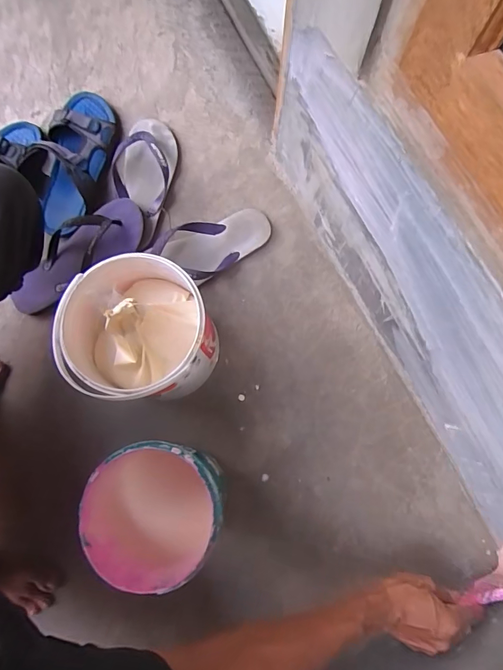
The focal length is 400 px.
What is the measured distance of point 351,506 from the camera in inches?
23.60

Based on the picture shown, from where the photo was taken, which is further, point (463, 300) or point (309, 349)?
point (309, 349)

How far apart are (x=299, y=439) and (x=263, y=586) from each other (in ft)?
0.700

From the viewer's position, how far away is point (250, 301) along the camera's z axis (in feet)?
2.228

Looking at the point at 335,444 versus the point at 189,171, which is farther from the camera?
the point at 189,171

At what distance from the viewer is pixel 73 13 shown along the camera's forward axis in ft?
2.629

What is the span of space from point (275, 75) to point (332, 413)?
737 mm

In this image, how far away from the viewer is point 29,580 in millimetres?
595

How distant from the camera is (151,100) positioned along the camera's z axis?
765mm

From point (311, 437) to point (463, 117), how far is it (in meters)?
0.465

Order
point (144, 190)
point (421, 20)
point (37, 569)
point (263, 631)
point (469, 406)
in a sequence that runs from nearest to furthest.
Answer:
point (421, 20), point (263, 631), point (469, 406), point (37, 569), point (144, 190)

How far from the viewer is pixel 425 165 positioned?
39.7cm

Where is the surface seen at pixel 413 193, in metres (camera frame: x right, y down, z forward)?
(0.170, -0.149, 0.418)

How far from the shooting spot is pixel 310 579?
1.876ft

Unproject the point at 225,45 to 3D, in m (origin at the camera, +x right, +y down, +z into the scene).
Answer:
(-0.051, -0.572, 0.784)

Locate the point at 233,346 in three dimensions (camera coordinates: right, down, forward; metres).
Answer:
(-0.031, 0.019, 0.666)

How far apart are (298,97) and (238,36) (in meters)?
0.475

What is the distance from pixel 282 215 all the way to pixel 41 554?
0.668 m

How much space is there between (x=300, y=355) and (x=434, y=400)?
0.209m

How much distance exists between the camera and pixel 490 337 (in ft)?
1.341

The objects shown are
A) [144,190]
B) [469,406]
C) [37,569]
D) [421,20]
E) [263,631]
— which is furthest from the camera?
[144,190]

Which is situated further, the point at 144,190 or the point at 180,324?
the point at 144,190

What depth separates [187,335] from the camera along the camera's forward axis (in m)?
0.548
